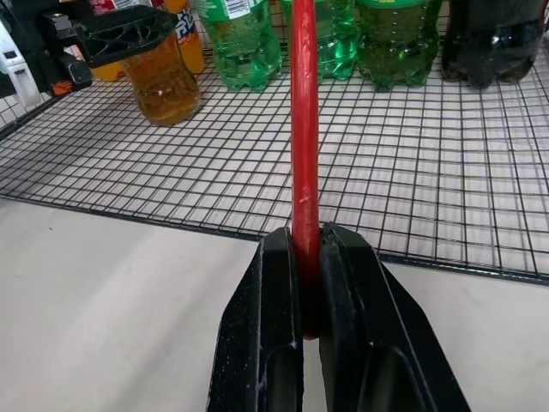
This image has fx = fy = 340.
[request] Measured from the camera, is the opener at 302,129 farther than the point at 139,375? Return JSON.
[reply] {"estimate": false}
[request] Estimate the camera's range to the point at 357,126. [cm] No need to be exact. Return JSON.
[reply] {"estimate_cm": 25}
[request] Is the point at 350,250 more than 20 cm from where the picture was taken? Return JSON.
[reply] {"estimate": false}
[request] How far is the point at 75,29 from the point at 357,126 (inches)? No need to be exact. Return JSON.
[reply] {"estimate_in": 7}
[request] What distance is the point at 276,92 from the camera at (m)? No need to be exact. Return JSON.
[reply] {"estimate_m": 0.31}
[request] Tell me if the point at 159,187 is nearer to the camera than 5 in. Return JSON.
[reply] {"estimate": false}
